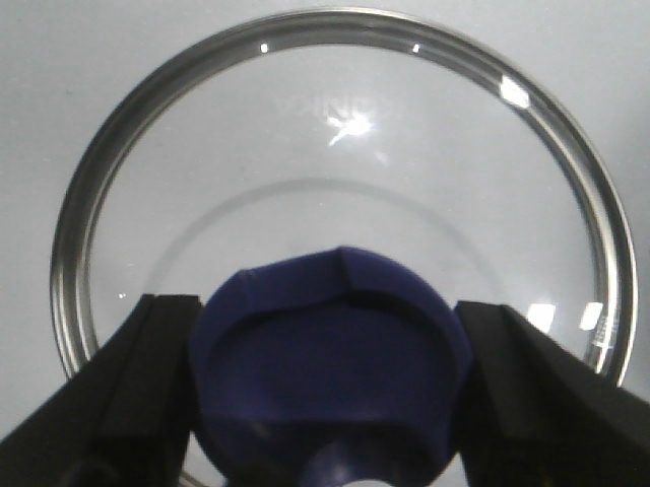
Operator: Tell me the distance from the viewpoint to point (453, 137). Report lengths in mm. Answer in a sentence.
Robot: The z-distance from the camera to point (453, 137) is 216 mm.
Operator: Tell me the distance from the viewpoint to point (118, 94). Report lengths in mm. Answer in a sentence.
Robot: The z-distance from the camera to point (118, 94) is 218 mm.
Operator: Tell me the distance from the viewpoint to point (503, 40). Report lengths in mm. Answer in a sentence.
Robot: The z-distance from the camera to point (503, 40) is 213 mm.
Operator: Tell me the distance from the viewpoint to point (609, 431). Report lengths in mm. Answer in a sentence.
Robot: The z-distance from the camera to point (609, 431) is 71 mm.
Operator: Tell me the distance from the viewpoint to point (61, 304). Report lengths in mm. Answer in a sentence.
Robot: The z-distance from the camera to point (61, 304) is 148 mm.
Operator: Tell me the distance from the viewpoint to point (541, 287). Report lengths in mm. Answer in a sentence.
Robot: The z-distance from the camera to point (541, 287) is 218 mm.
